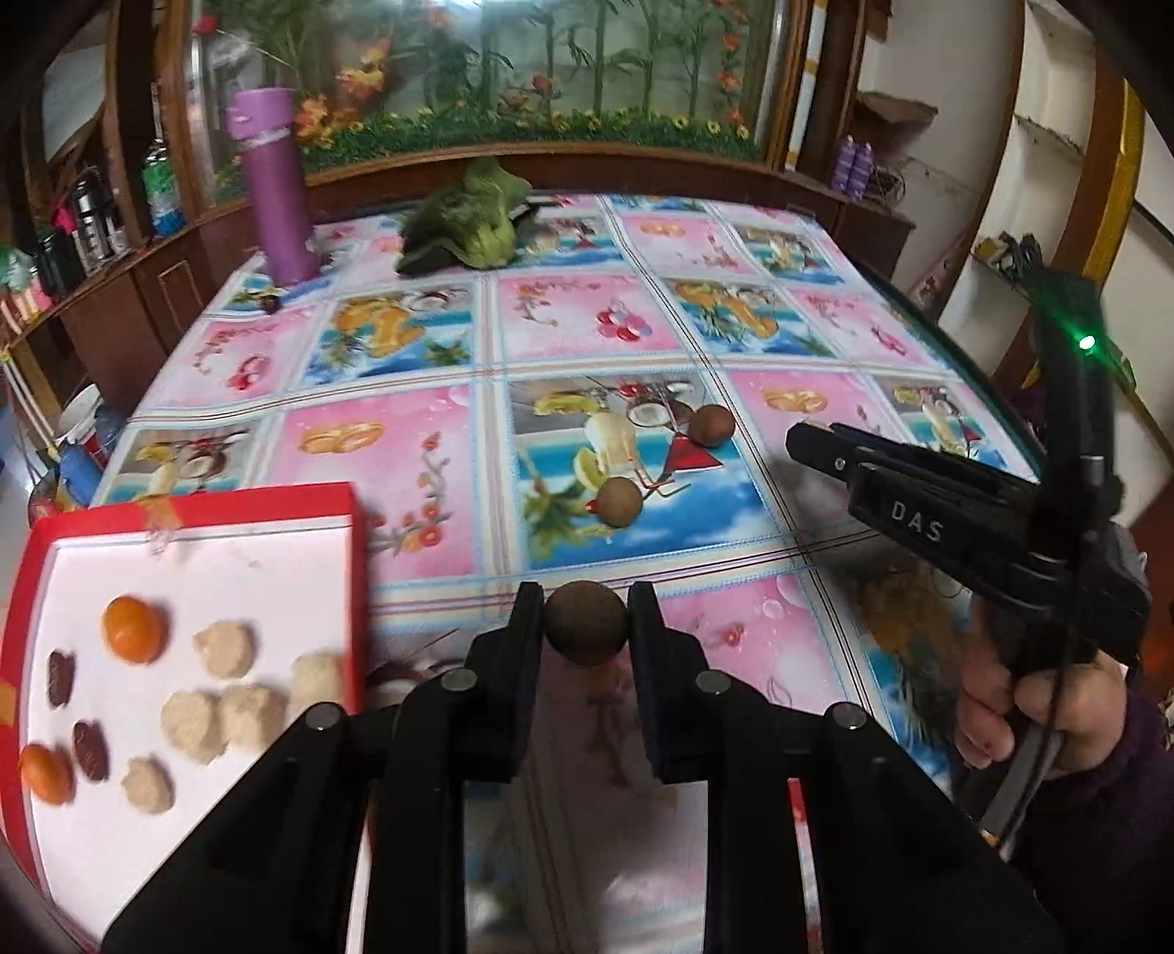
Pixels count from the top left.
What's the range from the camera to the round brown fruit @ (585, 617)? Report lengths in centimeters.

I'd say 10.9 centimeters.

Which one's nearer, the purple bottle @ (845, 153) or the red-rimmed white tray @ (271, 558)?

The red-rimmed white tray is the nearer one.

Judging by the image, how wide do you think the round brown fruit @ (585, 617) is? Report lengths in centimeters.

It's about 2.3 centimeters across.

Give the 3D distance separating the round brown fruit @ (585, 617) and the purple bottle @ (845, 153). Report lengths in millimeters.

Somewhere around 1667 millimeters.

